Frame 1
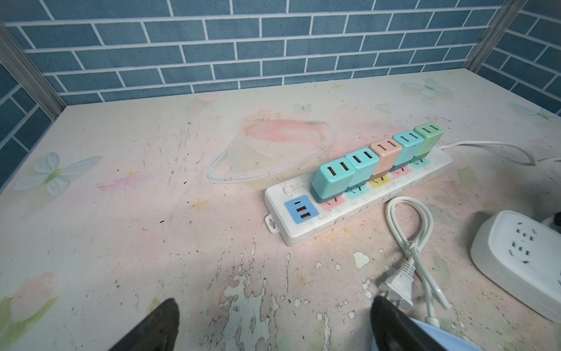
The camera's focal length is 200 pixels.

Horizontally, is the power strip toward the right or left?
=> right
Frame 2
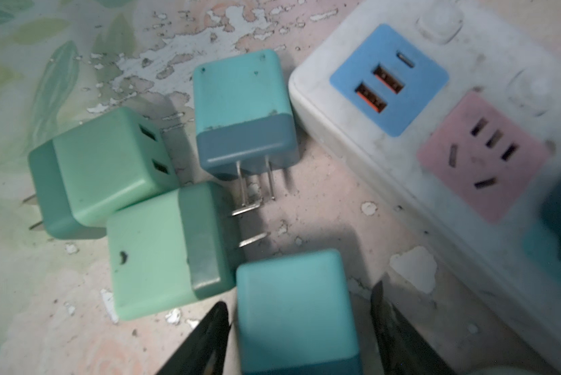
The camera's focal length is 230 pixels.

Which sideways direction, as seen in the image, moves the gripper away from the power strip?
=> left
